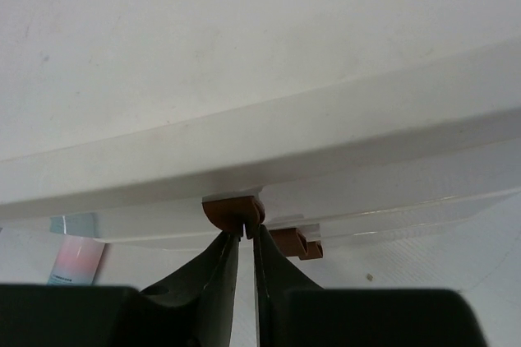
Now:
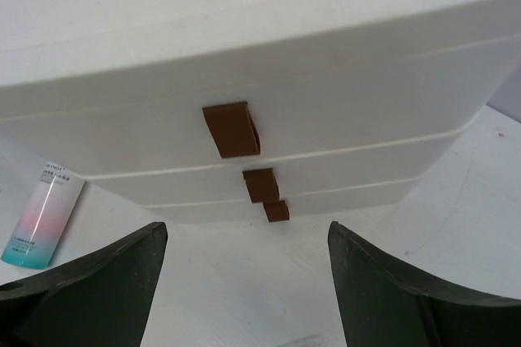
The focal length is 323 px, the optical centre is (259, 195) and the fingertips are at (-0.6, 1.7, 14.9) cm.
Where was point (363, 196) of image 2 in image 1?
[406, 232]
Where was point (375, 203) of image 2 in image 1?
[421, 234]
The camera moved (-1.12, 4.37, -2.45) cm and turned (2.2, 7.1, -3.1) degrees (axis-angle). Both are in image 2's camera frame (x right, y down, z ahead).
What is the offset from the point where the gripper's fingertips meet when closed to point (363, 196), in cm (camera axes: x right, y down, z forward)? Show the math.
Same point in image 1: (406, 232)
Lens distortion: small
Without the rotation = (406, 232) rotated by (-2.2, -7.1, 3.1) degrees = (358, 249)
Shift in y = 249 - 196 = 53 px
Pixels from centre = 249 - 195 = 54 px
Depth = (focal length * move down - pixels from centre * move ahead) / shift = (323 * 4.37 - 54 * (-2.45)) / 53 = (1411.51 - (-132.3)) / 53 = 1543.81 / 53 = 29.1 cm
Right of the camera = (x - centre x) * depth / focal length = (363 - 259) * 29.1 / 323 = 9.4 cm
Down from the camera = (y - centre y) * depth / focal length = (196 - 195) * 29.1 / 323 = 0.1 cm
Offset = (right, down, depth) - fingertips = (9.4, 0.1, 29.1) - (-0.6, 1.7, 14.9) = (10.0, -1.6, 14.2) cm
If I closed now, would that point be between the fingertips? no
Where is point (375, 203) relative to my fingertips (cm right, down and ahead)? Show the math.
Same point in image 1: (421, 234)
Lens distortion: small
Without the rotation = (421, 234) rotated by (-2.2, -7.1, 3.1) degrees = (372, 252)
Shift in y = 252 - 203 = 49 px
Pixels from centre = 252 - 195 = 57 px
Depth = (focal length * move down - pixels from centre * move ahead) / shift = (323 * 4.37 - 57 * (-2.45)) / 49 = (1411.51 - (-139.65)) / 49 = 1551.16 / 49 = 31.7 cm
Right of the camera = (x - centre x) * depth / focal length = (375 - 259) * 31.7 / 323 = 11.4 cm
Down from the camera = (y - centre y) * depth / focal length = (203 - 195) * 31.7 / 323 = 0.8 cm
Offset = (right, down, depth) - fingertips = (11.4, 0.8, 31.7) - (-0.6, 1.7, 14.9) = (12.0, -0.9, 16.8) cm
If I closed now, would that point be between the fingertips? no
